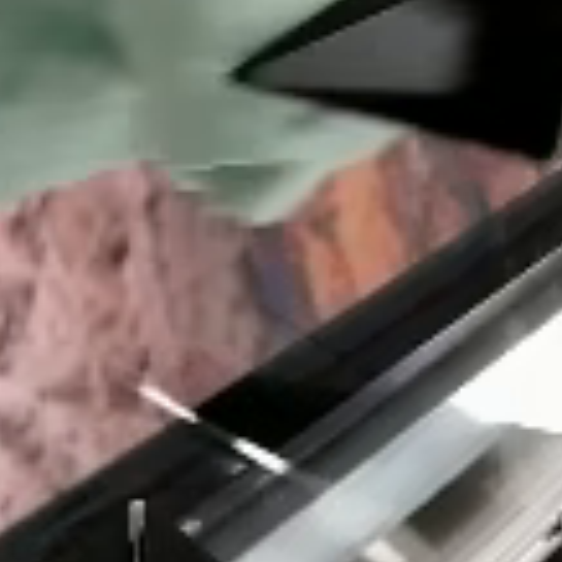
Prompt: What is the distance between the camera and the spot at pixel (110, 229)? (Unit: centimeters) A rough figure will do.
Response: 48

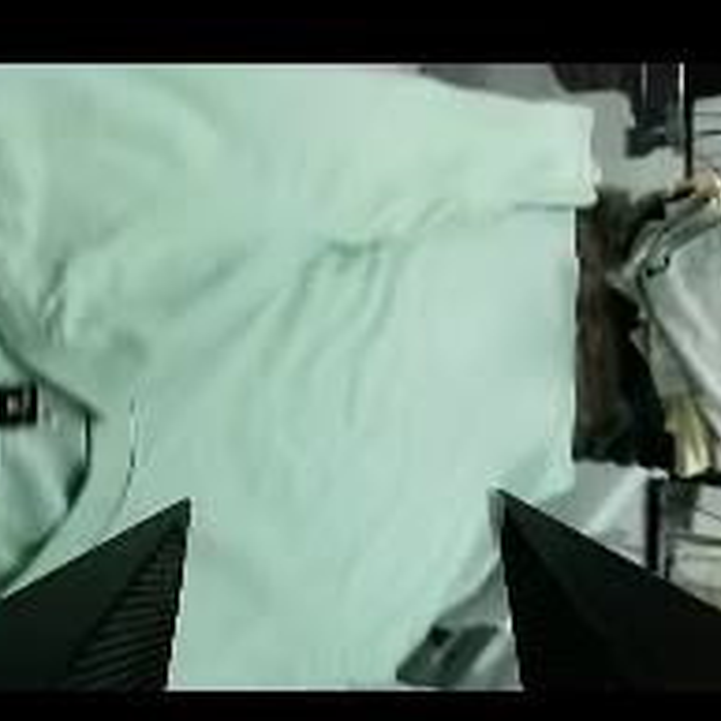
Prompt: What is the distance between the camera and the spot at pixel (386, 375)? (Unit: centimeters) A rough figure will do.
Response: 53

